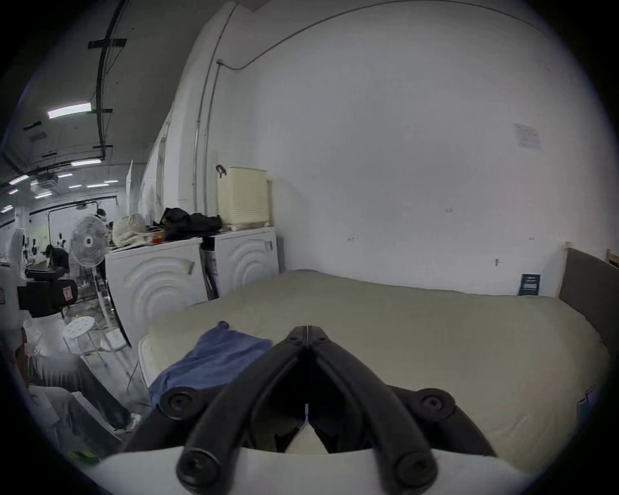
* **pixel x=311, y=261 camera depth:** 143.8 centimetres
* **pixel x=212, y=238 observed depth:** 100.4 centimetres
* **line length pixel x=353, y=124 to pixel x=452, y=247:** 101.6 centimetres
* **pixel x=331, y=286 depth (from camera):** 106.6 centimetres
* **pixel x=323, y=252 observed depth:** 136.5 centimetres
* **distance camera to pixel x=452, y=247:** 85.4 centimetres
